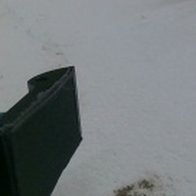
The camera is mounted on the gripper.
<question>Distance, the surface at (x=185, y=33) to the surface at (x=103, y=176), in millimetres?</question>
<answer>146 mm</answer>
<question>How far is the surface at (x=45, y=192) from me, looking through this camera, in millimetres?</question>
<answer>82 mm</answer>
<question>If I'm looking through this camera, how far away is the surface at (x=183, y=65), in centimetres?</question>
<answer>21.4 cm</answer>
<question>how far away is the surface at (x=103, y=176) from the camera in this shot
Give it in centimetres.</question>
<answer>15.3 cm</answer>
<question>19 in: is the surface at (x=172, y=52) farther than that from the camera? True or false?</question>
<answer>False</answer>
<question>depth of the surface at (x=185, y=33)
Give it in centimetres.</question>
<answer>24.7 cm</answer>
